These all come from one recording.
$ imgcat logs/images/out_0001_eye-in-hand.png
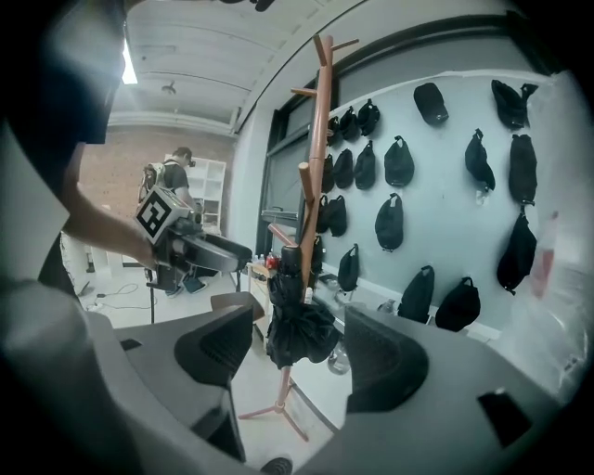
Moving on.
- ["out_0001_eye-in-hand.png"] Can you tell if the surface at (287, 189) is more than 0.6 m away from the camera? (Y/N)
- Y
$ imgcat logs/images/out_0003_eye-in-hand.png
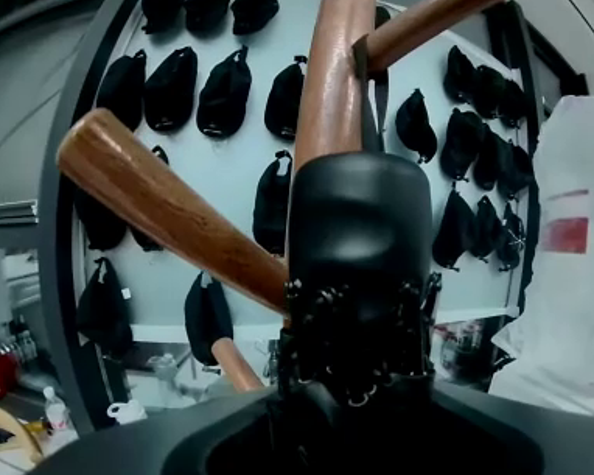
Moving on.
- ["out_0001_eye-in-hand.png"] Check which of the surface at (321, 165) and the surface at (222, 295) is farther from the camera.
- The surface at (222, 295)
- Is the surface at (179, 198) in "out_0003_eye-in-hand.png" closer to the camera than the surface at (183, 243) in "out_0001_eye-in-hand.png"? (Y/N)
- Y
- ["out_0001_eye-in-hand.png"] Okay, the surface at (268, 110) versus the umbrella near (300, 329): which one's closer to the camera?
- The umbrella near (300, 329)
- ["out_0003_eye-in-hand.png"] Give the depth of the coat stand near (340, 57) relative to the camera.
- 0.106 m
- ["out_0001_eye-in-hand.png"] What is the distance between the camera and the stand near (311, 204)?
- 0.280 m
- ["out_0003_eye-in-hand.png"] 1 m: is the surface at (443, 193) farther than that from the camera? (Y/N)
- N
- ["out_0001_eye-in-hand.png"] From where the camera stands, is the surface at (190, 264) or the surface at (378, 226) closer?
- The surface at (190, 264)
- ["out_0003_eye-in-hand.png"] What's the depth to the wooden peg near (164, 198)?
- 0.059 m
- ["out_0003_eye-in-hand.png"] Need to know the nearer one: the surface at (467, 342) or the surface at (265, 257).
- The surface at (265, 257)
